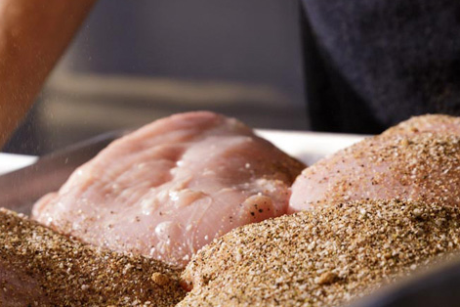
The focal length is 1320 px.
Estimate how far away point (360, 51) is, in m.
0.83
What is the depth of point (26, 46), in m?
0.84
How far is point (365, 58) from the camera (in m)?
0.83
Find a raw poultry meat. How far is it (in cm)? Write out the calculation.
Pixel: (173, 187)
Edges: (34, 216), (298, 161)
Apparent size = √((298 - 34)² + (216 - 161)²) = 270 px
True size ≈ 13.0 cm
Depth = focal length · true size / apparent size = 1320 · 13.0 / 270 = 63.6 cm
